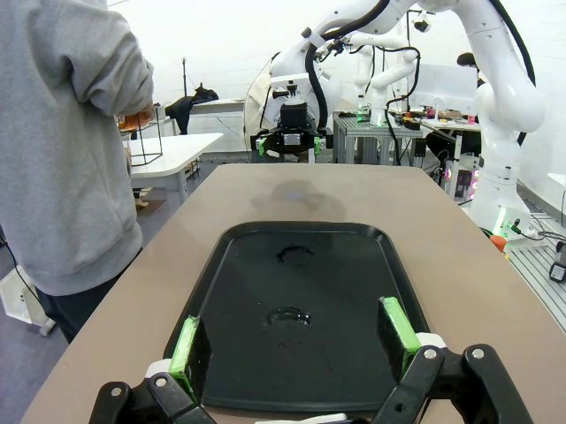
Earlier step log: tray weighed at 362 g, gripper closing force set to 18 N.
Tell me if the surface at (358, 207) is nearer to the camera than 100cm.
yep
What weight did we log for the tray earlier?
362 g
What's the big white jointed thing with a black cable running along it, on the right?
A robot arm
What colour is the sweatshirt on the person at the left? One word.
Grey
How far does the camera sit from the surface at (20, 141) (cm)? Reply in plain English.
From the lens, the surface at (20, 141) is about 33.1cm away.
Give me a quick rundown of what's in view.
A black tray lies on a tan tabletop, with gripper fingers with green pads at its near end. A person in a grey top stands to the left, and white robot arms are at the back and right. Behind them are more tables and assorted lab gear against white walls.
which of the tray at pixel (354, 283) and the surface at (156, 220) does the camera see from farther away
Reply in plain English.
Of the tray at pixel (354, 283) and the surface at (156, 220), the more distant from the viewpoint is the surface at (156, 220).
